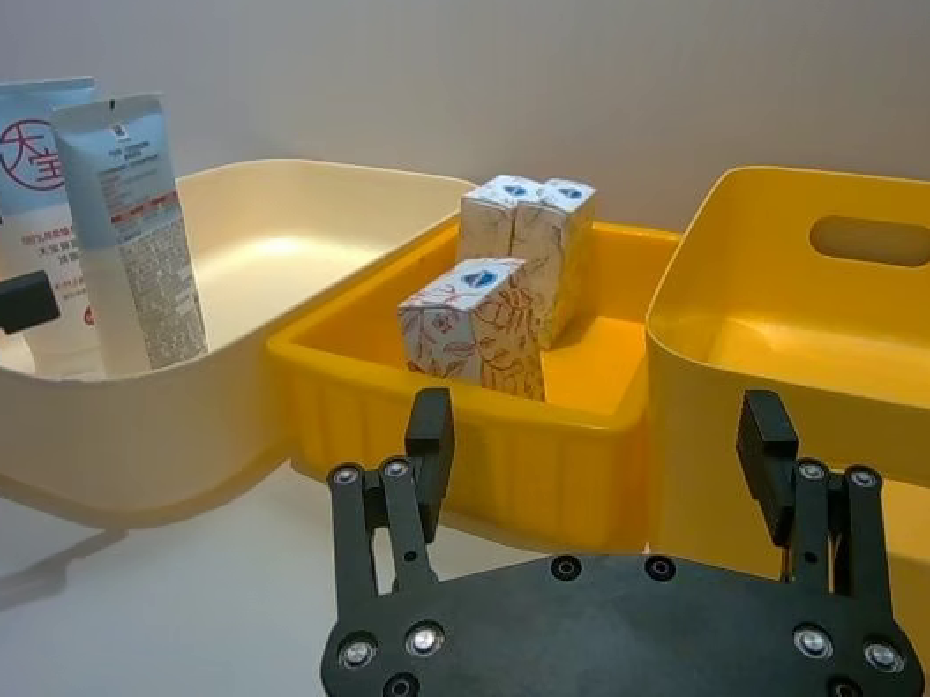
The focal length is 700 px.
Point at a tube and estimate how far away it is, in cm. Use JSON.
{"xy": [122, 194], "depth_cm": 32.3}
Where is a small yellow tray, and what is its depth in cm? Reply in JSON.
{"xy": [549, 472], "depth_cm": 28.8}
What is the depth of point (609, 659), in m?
0.105
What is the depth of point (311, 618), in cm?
26.9
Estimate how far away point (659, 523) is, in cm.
26.9
